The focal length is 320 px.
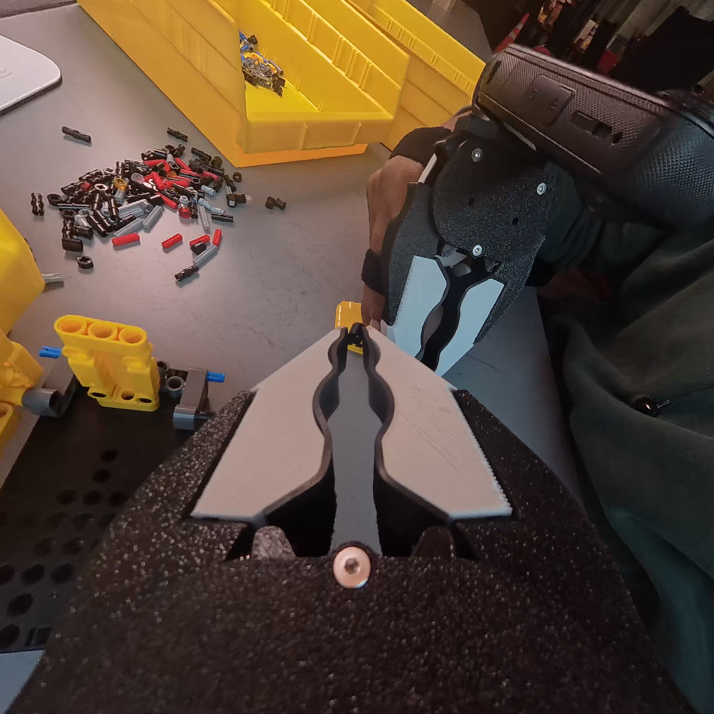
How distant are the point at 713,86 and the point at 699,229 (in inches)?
200.55

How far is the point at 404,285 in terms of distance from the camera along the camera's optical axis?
0.175 m

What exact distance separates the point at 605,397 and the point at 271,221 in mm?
304

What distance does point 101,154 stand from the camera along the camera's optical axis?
250 mm

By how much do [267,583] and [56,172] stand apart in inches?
12.08

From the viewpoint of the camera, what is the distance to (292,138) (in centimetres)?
29.7

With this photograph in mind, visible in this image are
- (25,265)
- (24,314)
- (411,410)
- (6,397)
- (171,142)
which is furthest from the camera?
(171,142)

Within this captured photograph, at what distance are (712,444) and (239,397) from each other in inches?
9.98

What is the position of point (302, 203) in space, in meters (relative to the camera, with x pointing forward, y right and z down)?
(0.314, -0.052, -0.147)

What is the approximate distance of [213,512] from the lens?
0.209 ft

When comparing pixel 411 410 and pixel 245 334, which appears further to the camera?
pixel 245 334

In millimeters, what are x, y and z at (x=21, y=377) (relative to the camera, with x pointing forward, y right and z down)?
(119, -123, 8)

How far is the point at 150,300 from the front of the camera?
20.2cm

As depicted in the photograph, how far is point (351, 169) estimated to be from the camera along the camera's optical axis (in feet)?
1.262

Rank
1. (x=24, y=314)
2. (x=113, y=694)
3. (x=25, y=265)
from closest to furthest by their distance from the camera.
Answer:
1. (x=113, y=694)
2. (x=25, y=265)
3. (x=24, y=314)

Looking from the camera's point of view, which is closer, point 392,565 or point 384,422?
point 392,565

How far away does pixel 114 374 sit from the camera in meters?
0.128

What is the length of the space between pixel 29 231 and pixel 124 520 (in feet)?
0.749

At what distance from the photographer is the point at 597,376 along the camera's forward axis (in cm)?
26.3

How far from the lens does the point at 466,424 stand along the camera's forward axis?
85 mm

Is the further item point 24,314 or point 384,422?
point 24,314

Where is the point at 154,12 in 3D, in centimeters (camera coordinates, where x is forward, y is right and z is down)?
(26.5, -16.1, -27.5)
